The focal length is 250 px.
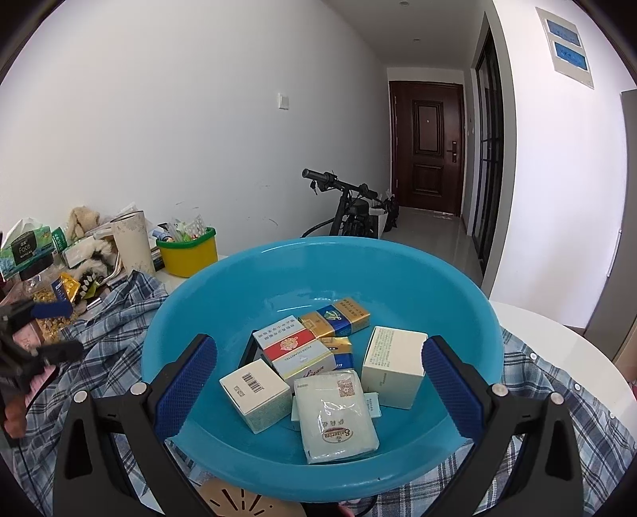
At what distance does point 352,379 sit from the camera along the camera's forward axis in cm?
18.8

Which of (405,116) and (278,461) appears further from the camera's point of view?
(405,116)

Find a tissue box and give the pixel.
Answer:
[24, 249]

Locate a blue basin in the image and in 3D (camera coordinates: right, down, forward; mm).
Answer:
(319, 278), at (3, 19, 376)

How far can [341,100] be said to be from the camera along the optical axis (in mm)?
1750

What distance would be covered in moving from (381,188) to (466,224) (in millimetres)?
1331

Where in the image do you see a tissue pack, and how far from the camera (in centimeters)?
(338, 413), 16.7 centimeters

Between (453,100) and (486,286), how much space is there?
314.7cm

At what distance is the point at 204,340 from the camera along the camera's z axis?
96mm

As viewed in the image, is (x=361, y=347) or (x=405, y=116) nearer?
(x=361, y=347)

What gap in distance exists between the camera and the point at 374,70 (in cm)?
235.7

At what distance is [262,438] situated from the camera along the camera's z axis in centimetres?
18.8

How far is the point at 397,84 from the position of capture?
9.849 feet

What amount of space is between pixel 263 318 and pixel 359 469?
0.276 meters

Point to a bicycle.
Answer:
(346,211)

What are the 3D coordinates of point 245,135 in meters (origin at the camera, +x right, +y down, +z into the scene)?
(-0.331, -0.607, 0.982)

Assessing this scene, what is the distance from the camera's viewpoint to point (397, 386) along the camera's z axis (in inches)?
7.69

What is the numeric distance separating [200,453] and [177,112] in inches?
37.93

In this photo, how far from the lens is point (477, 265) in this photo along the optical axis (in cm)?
208.7

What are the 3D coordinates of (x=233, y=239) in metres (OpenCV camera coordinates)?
(-0.383, -0.123, 1.078)

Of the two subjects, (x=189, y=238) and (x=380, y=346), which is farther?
(x=189, y=238)
